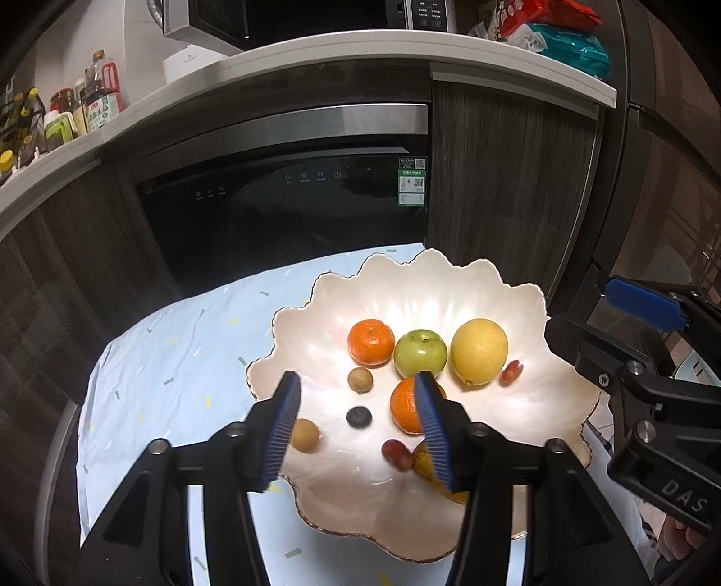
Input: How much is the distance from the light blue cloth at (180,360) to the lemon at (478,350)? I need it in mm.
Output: ~330mm
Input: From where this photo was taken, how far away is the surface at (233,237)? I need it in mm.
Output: ~502mm
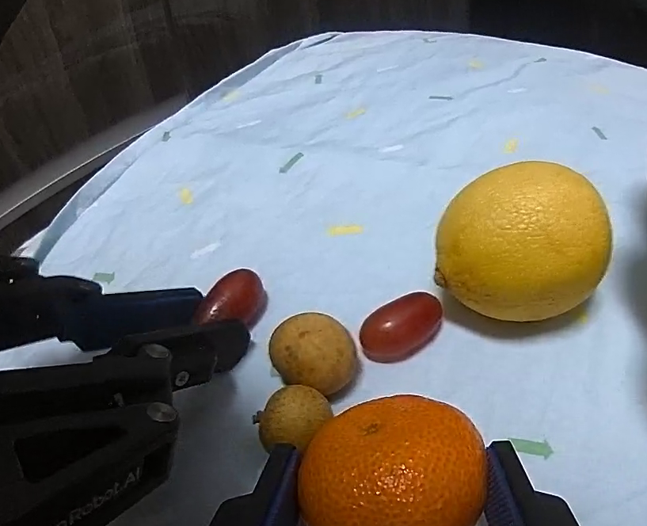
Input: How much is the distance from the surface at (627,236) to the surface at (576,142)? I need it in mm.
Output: ~81mm
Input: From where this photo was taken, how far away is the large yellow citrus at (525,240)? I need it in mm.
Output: ~136mm
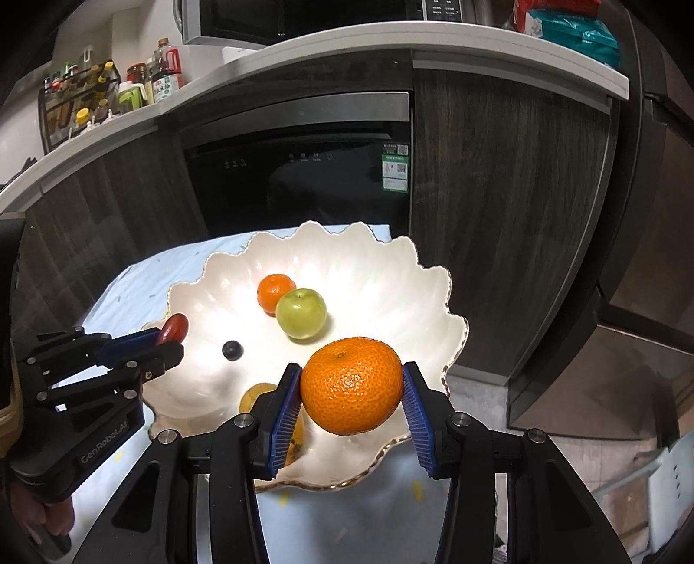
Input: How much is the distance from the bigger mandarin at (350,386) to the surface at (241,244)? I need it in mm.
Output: ~392mm
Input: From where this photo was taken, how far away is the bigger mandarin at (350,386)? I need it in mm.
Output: ~97mm
